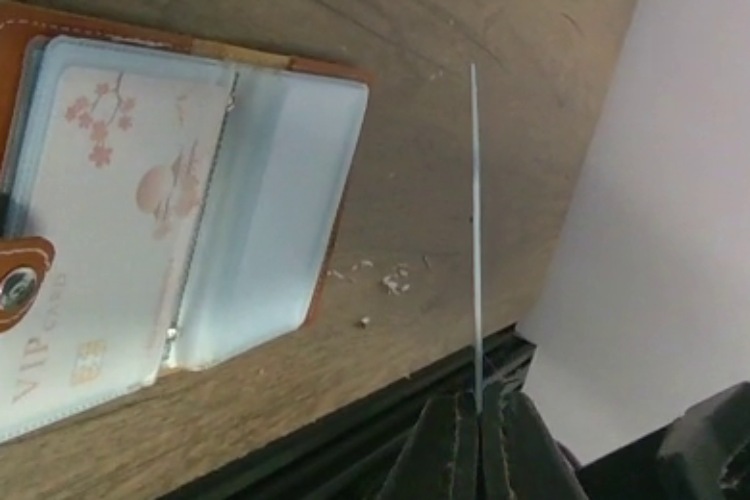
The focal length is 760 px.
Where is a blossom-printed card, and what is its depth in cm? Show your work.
Position in the image: (124, 124)
Edges: (51, 421), (138, 49)
Size in pixels = sqrt((138 - 51)**2 + (421 - 49)**2) = 382 px
Physical size ~ 9.4 cm
Distance = focal length * physical size / size in pixels = 760 * 9.4 / 382 = 18.7 cm
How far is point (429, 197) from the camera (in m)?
0.398
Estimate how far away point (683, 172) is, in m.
0.763
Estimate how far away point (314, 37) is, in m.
0.256
